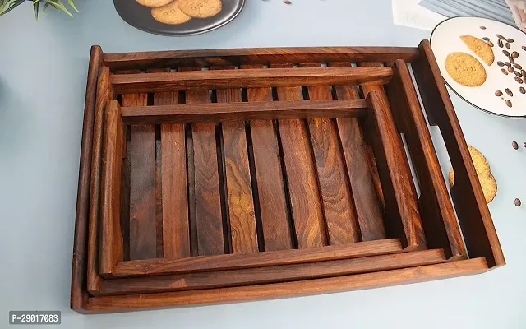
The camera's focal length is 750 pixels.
Q: Tell me how far into the scene the cookie at pixel [465, 69] sits, measured from the camera. Reply in plain English.
A: Roughly 33.8 in.
Q: Quick check: how far is the nested tray set at pixel [269, 178] from the cookie at pixel [465, 69]? Reply in plain English.
A: It comes to 11.3 in.
Q: Estimate the camera's range to the nested tray set. Reply in plain English.
A: Its depth is about 29.0 in.
